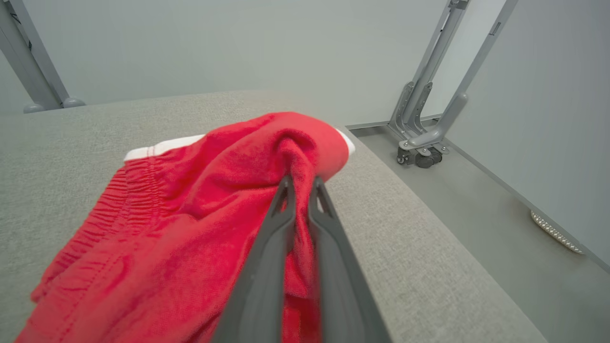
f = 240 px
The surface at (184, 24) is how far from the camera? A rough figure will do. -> About 465 mm.
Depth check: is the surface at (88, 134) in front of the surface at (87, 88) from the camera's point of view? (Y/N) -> Y.
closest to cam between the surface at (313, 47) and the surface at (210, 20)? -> The surface at (210, 20).
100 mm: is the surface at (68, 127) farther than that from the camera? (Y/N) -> Y.
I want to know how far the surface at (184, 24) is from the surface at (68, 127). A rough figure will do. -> About 346 mm.
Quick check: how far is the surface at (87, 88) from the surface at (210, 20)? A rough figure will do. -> About 292 mm.
